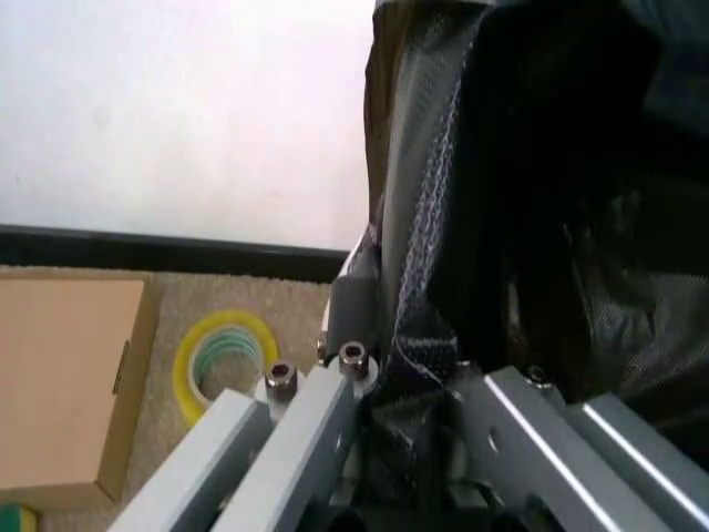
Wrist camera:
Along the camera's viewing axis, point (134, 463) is 15.7in out.
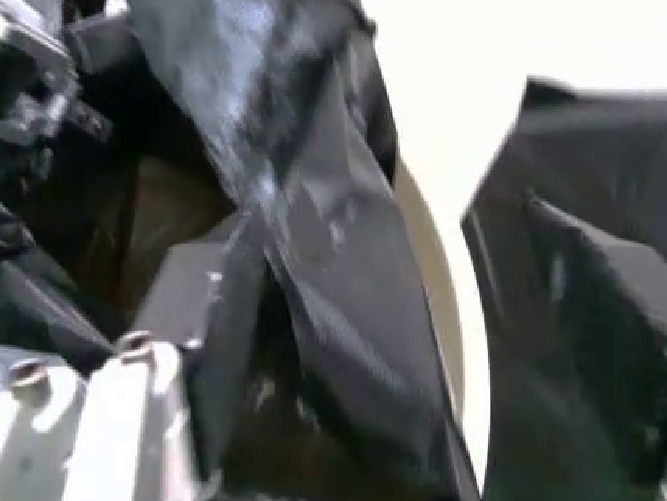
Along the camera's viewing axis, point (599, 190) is 15.3in out.
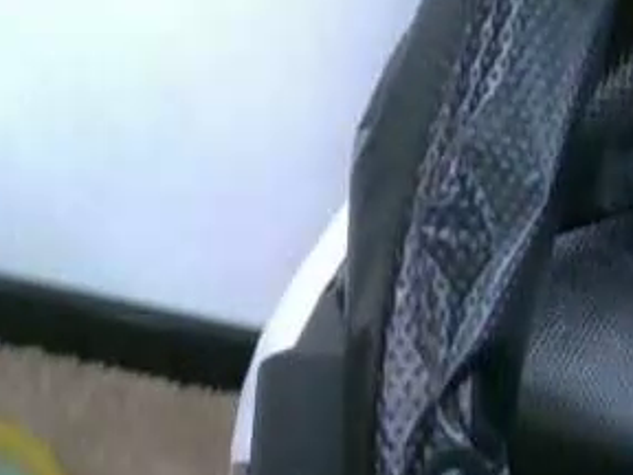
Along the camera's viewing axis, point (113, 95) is 15.8in out.
